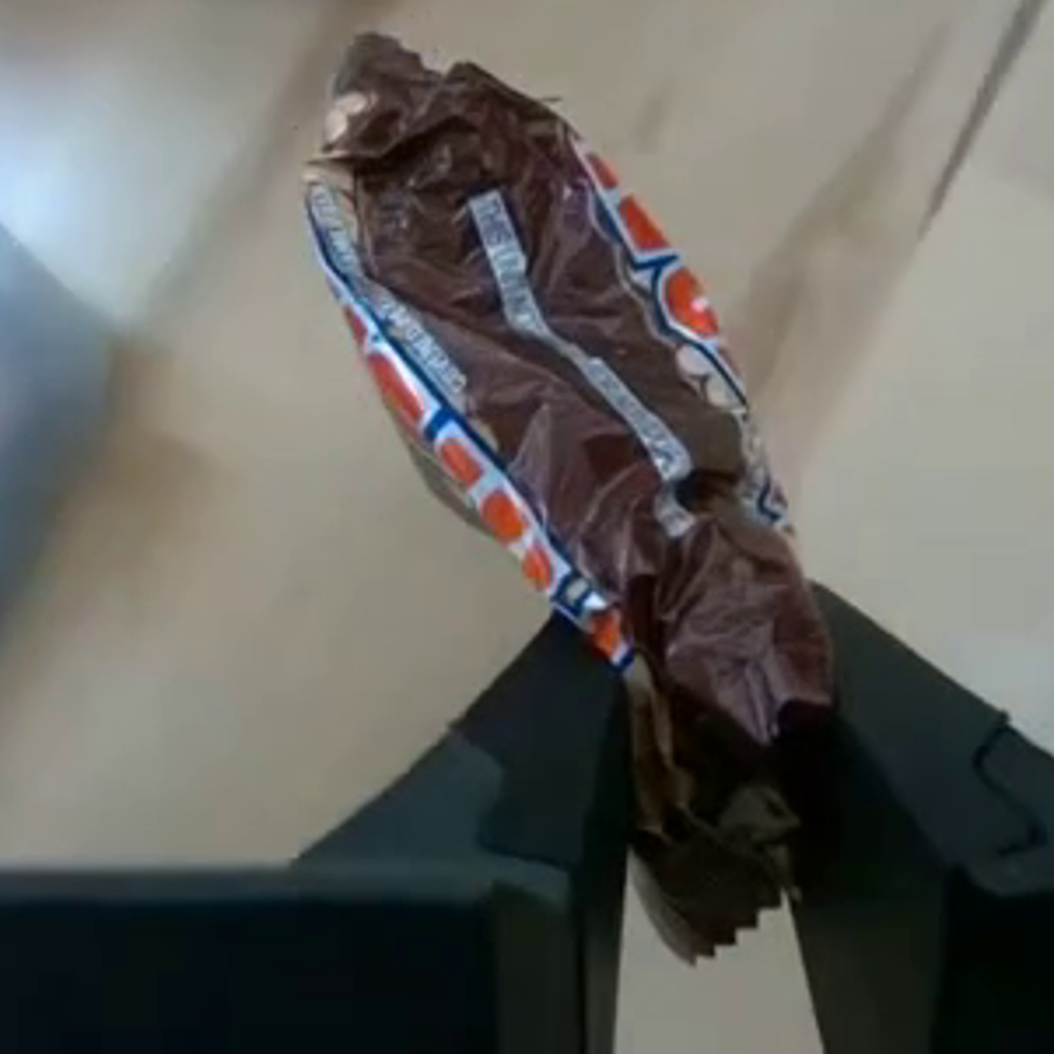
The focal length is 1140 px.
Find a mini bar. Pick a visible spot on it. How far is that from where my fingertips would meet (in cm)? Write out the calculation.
Where the fingertips would meet: at (693, 632), depth ≈ 11.0 cm
Mini bar: at (576, 425), depth ≈ 9.6 cm
Ahead = object depth - fingertip depth = 9.6 - 11.0 = -1.4 cm
Right of the fingertips ≈ -1.1 cm
Down from the fingertips ≈ -2.0 cm
Total distance = sqrt(ahead^2 + right^2 + down^2) = sqrt((-1.4)^2 + (-1.1)^2 + (-2.0)^2) = 2.7 cm
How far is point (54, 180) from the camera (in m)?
0.241
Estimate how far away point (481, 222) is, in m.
0.107
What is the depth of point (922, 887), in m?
0.062
